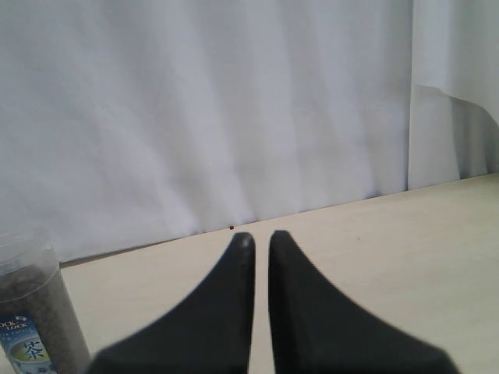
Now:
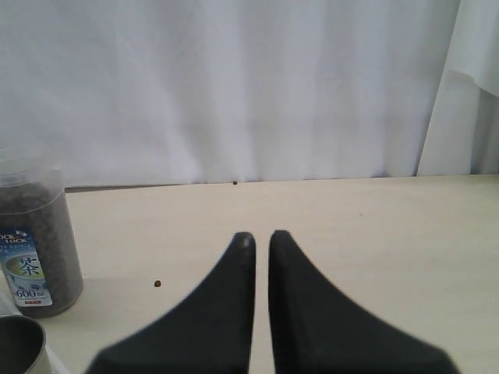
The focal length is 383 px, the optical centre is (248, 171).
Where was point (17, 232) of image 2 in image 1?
[17, 318]
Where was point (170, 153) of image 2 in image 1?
[163, 209]
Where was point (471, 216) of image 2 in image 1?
[467, 221]
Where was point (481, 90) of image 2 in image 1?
[451, 98]
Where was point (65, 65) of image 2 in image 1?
[50, 143]
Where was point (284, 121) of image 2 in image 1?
[268, 160]
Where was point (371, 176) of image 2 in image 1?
[364, 198]
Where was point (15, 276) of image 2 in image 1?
[21, 363]
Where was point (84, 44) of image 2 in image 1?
[66, 121]
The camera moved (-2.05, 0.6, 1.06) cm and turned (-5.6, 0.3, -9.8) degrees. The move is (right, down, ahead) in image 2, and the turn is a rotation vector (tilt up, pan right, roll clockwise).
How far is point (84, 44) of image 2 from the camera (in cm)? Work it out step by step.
Match in image 1: (66, 121)
Lens distortion: small
Without the rotation = (66, 121) rotated by (5.6, -0.3, 9.8) degrees = (74, 51)
Shift in x = 74 - 84 = -10 px
Pixels from centre = 74 - 248 = -174 px
Depth = (focal length · move right - pixels from centre · move ahead) / shift = (383 · (-2.05) - (-174) · 1.06) / (-10) = (-785.15 - (-184.44)) / (-10) = -600.71 / (-10) = 60.1 cm
